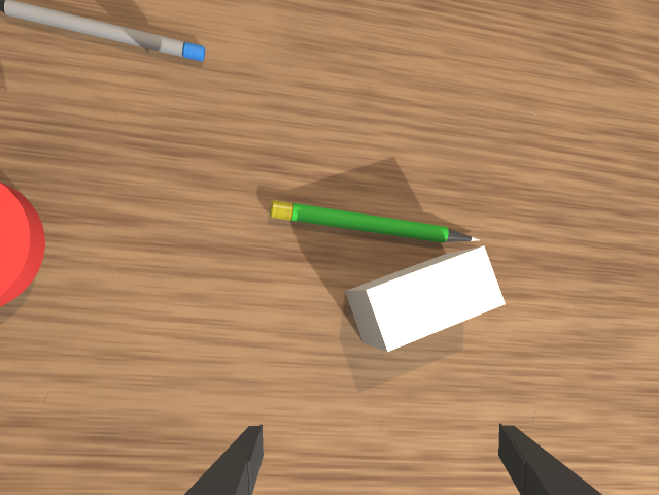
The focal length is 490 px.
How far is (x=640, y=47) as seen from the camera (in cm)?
33.3

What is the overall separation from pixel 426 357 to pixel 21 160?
0.24 m

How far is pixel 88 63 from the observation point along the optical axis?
264 mm

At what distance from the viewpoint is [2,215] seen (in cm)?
23.1

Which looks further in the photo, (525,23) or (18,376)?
(525,23)

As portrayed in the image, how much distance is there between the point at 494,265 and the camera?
0.30 meters

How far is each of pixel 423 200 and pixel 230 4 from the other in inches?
6.26

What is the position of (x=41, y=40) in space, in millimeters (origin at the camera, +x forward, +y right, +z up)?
(260, -153, 110)

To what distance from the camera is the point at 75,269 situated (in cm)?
25.2

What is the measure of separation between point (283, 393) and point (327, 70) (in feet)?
0.61

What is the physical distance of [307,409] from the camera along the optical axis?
0.27 meters

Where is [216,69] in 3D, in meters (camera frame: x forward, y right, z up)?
(0.277, -0.064, 0.100)

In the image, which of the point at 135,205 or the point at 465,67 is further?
the point at 465,67

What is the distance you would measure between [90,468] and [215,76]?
216 millimetres

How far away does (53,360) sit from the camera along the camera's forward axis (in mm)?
246

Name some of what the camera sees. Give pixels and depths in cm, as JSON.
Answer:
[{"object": "block", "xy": [424, 298], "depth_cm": 23.9}, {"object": "pen", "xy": [365, 223], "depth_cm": 27.4}]

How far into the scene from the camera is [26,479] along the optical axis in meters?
0.24

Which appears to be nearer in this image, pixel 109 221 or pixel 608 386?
pixel 109 221
